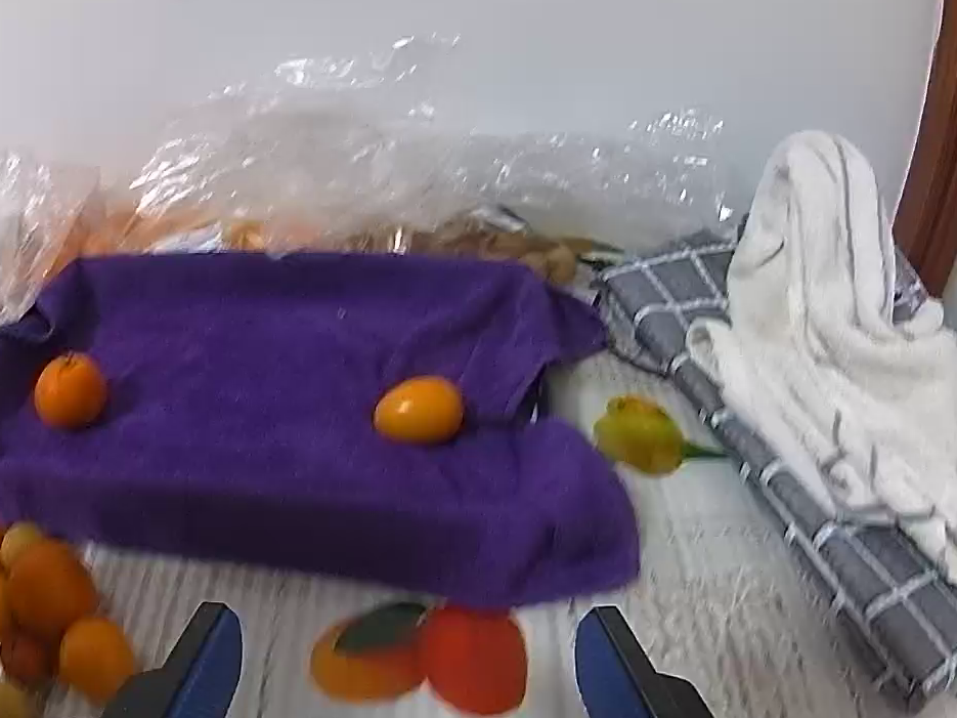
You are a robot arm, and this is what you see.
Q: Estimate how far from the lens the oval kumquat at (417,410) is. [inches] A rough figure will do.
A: Roughly 12 inches.
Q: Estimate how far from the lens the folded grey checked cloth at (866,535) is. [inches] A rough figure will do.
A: Roughly 9 inches.
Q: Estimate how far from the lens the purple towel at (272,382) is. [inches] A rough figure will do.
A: Roughly 14 inches.
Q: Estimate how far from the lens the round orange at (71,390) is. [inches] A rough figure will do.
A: Roughly 12 inches.
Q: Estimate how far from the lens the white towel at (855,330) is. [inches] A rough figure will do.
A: Roughly 10 inches.
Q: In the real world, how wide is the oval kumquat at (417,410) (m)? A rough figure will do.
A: That'd be about 0.04 meters.
